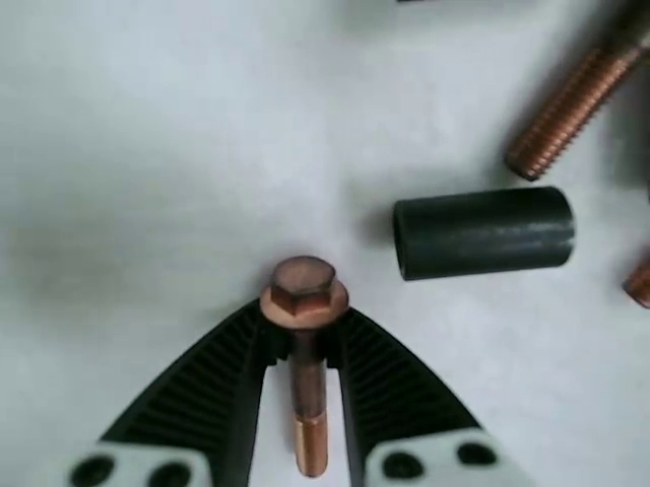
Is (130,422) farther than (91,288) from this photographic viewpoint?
No

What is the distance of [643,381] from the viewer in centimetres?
13.1

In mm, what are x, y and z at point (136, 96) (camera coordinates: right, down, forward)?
(-39, -30, 96)

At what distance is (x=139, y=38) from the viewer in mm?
91

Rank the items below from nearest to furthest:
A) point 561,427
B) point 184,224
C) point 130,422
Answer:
point 130,422 < point 184,224 < point 561,427

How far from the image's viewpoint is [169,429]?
0.279ft

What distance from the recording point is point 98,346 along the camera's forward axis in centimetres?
12.3

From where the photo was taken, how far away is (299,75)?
0.094 meters

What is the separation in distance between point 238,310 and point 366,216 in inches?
1.63

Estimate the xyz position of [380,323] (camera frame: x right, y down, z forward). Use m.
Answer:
(0.015, 0.021, 0.121)

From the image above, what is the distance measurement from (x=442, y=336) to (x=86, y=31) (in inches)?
4.24

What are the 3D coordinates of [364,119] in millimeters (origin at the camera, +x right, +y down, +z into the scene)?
(8, -26, 98)

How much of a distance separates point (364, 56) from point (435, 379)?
0.223 feet

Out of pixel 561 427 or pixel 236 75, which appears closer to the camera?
pixel 236 75

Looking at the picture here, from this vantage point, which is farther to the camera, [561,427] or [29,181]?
[561,427]

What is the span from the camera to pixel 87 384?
0.129 metres

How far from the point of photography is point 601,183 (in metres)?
0.104

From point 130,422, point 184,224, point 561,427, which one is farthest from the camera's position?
point 561,427

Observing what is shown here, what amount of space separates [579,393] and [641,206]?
0.057m

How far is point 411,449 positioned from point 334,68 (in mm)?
73

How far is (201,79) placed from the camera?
94 mm

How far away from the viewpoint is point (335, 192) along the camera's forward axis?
0.105m

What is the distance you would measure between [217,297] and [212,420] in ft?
0.116
